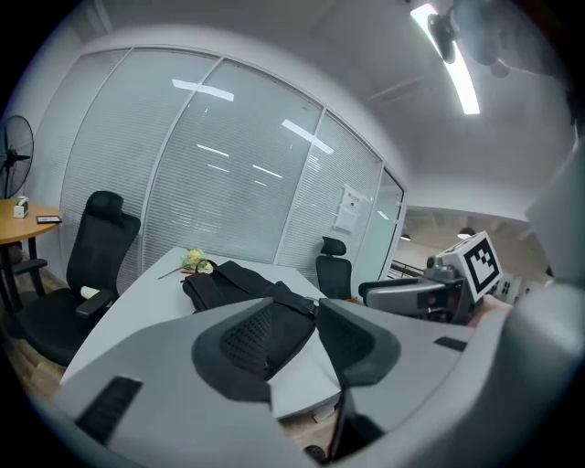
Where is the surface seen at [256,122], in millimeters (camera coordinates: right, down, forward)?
(-307, -889, 913)

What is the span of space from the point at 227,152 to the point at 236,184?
256 millimetres

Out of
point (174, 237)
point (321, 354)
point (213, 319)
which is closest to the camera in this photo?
point (213, 319)

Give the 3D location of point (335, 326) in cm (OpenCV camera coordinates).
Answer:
(3.1, 7.0, 8.9)

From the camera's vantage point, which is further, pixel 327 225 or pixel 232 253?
pixel 327 225

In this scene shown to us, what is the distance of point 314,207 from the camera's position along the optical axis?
128.7 centimetres

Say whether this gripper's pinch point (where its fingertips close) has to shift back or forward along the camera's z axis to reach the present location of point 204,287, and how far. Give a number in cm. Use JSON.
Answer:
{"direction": "forward", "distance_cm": 27.8}

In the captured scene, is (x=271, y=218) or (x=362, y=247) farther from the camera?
(x=362, y=247)

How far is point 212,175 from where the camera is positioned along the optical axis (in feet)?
2.87

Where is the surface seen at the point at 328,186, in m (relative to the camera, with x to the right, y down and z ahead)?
(0.338, -0.472, 1.310)

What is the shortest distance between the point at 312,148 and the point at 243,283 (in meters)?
1.24

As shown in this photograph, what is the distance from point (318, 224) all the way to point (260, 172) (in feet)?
2.36

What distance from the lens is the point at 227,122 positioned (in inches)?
32.38

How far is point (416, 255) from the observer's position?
3.52 metres

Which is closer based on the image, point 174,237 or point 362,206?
point 174,237

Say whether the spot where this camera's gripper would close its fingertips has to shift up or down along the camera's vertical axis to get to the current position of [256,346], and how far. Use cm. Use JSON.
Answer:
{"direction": "down", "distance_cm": 3.6}

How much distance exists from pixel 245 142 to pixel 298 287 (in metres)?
1.15

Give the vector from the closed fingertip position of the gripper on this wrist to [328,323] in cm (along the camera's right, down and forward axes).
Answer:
(1.9, 1.9, -1.3)

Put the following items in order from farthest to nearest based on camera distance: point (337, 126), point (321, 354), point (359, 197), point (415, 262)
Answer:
point (415, 262)
point (359, 197)
point (337, 126)
point (321, 354)

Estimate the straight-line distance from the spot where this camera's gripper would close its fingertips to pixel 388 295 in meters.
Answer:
0.10

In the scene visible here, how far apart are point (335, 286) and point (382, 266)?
1.47 metres

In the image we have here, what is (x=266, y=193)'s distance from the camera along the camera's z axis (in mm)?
1071

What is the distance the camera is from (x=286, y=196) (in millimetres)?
1147

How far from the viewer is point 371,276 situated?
2037 millimetres

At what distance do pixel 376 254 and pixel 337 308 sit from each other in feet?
7.43

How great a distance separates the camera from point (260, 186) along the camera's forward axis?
1.04 meters

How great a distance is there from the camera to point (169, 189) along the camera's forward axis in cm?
75.9
